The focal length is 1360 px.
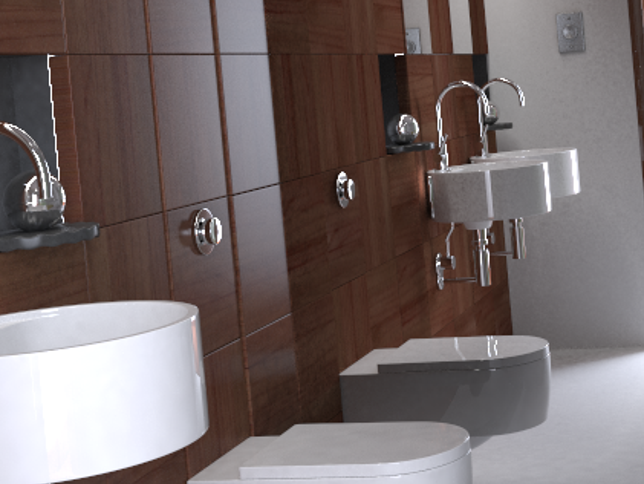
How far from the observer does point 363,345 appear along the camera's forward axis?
334 centimetres

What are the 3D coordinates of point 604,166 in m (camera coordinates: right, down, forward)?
(0.65, -0.17, 3.08)

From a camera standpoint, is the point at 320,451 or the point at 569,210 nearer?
the point at 320,451

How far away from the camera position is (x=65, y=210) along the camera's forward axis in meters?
2.50

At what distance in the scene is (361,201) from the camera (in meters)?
3.29

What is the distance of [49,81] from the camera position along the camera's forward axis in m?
2.48

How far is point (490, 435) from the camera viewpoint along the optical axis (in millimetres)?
3262

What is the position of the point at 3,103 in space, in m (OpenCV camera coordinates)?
(-0.56, -0.25, 2.48)

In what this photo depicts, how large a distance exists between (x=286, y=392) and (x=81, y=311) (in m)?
1.22

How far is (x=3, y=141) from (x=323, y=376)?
1185 mm

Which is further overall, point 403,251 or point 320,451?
point 403,251

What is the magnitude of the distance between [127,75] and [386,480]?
0.93 metres

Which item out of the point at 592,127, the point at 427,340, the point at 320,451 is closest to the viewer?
the point at 320,451

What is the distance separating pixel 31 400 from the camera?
1.79 m

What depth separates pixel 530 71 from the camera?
3.11 meters

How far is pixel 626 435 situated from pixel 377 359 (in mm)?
622

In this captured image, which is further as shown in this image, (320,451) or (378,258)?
(378,258)

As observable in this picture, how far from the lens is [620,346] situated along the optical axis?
313 centimetres

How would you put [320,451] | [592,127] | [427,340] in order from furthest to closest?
[427,340] > [592,127] > [320,451]

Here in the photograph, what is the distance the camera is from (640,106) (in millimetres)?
3037

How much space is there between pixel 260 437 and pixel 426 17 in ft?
3.39

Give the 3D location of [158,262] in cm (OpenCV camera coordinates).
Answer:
(-32, 4, 276)

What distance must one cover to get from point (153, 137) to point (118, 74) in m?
0.18
